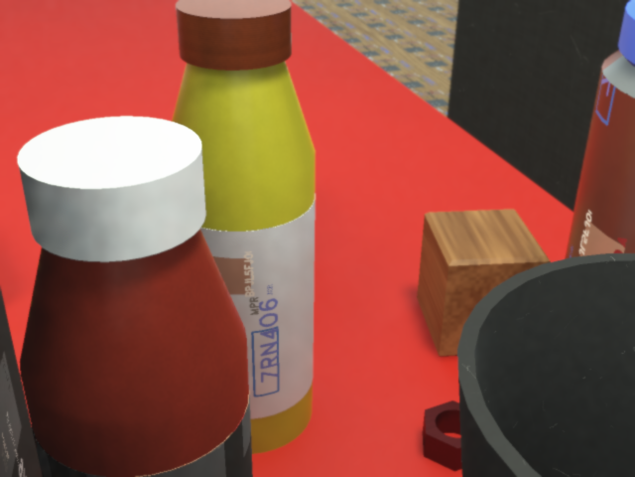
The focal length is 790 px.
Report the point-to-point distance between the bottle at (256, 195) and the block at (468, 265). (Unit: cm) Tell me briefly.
Straight line: 10.0 cm.
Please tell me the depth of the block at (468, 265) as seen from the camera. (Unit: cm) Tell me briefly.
About 28.0 cm.
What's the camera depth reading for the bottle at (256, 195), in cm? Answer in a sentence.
It's about 21.1 cm away.
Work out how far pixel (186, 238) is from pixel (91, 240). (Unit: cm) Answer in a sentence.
It's about 1.6 cm.
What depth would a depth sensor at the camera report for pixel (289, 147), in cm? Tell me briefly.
21.3 cm.
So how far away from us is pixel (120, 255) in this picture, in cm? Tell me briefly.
Close to 12.7 cm.
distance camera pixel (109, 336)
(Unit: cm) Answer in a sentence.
That's 13.2 cm.
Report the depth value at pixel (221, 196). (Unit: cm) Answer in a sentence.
It's about 21.0 cm away.
